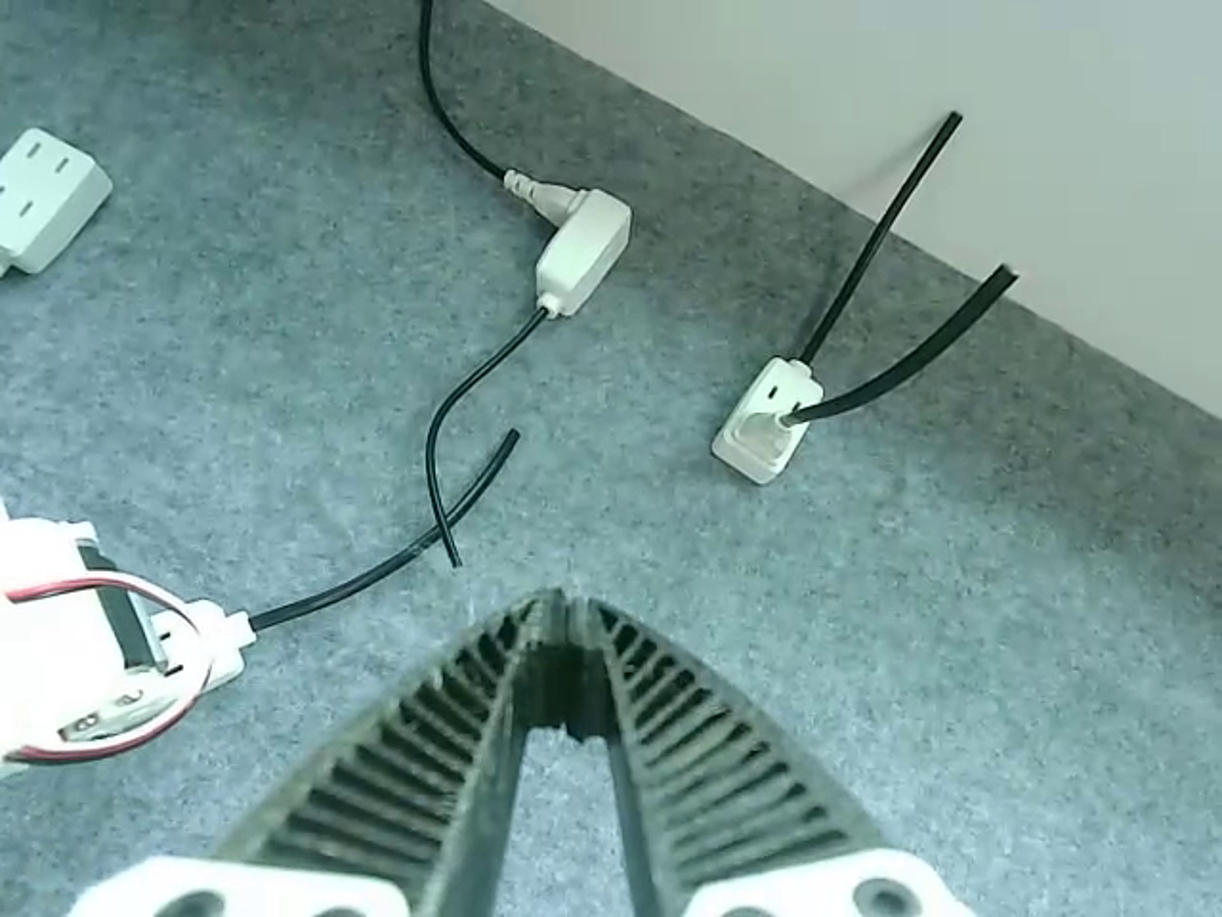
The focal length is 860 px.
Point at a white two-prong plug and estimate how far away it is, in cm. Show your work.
Location: (753, 444)
Opposite edges: (739, 469), (806, 367)
Size in the image = sqrt((806 - 739)^2 + (469 - 367)^2) = 122 px
Physical size ≈ 5.3 cm
Distance = focal length * physical size / size in the image = 860 * 5.3 / 122 = 37.4 cm
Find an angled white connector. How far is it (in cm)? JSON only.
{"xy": [592, 220], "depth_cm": 35.8}
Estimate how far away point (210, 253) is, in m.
0.350
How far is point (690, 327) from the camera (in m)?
0.385
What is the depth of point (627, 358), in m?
0.375
